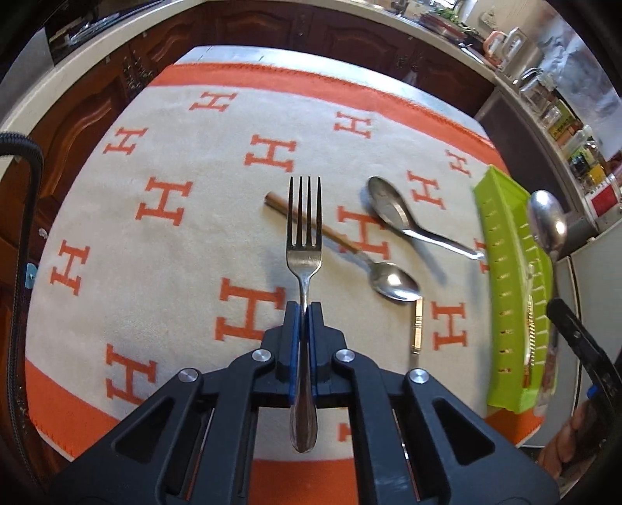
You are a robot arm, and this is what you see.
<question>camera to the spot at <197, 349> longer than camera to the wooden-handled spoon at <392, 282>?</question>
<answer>No.</answer>
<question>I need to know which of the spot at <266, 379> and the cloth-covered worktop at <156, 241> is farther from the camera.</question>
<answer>cloth-covered worktop at <156, 241></answer>
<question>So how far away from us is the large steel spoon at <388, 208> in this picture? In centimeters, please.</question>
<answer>20.9</answer>
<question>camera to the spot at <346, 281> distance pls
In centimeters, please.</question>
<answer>18.1</answer>
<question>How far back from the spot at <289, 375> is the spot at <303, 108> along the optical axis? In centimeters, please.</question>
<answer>18.9</answer>
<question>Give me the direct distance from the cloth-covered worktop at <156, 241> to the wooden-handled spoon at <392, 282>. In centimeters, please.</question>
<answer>19.2</answer>
